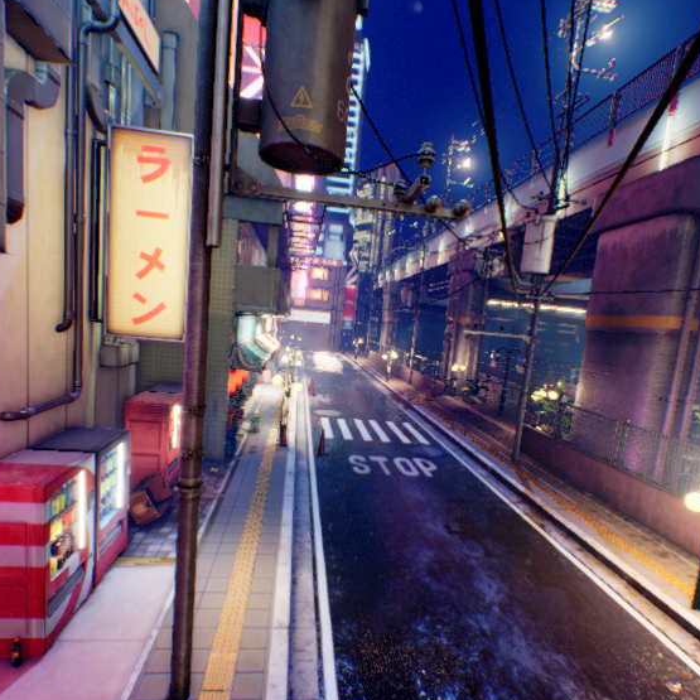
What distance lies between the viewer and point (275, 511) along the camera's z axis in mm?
8439

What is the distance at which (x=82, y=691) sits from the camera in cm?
406

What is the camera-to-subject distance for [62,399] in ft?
19.1

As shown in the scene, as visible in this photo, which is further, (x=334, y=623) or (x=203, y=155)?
(x=334, y=623)

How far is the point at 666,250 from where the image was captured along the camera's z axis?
11.6 meters

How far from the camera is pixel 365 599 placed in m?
6.24

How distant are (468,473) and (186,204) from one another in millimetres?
10687

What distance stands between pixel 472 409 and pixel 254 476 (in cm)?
1401

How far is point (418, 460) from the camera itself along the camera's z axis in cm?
1331

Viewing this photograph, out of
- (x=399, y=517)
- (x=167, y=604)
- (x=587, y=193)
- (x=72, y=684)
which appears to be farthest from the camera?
(x=587, y=193)

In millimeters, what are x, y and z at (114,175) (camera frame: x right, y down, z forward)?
(-3846, -2816, 6663)

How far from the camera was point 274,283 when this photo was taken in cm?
1097

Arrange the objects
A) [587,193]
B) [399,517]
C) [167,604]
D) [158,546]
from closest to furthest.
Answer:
[167,604], [158,546], [399,517], [587,193]

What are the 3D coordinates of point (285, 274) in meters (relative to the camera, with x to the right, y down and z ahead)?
(-4.48, -5.17, 28.16)

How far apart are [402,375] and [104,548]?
27.6 m

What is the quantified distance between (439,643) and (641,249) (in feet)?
40.7

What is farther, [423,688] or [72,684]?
[423,688]

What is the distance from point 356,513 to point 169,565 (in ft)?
13.7

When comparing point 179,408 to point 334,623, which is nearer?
point 334,623

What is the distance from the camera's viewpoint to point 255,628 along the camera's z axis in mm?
5153

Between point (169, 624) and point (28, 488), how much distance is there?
252cm

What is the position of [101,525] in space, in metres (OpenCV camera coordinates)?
(-3.72, 2.63, 5.84)

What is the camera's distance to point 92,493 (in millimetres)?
5267
